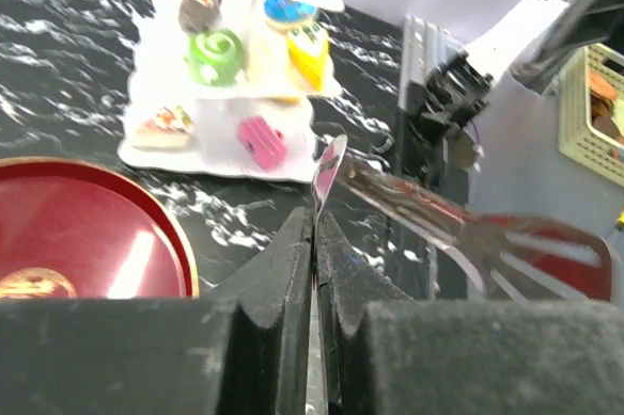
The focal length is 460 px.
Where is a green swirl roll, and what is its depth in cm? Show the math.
Pixel: (216, 46)
Edge pixels: (189, 54), (243, 60)
Span in pixels = √((243 − 189)² + (60 − 54)²) = 54 px
Physical span ≈ 5.4 cm
Distance = focal length × physical span ÷ span in pixels = 460 × 5.4 ÷ 54 = 46.0 cm
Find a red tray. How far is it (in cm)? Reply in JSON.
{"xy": [40, 227], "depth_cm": 47.5}
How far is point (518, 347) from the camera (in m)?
0.03
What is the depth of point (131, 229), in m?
0.51
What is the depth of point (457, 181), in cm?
72.4
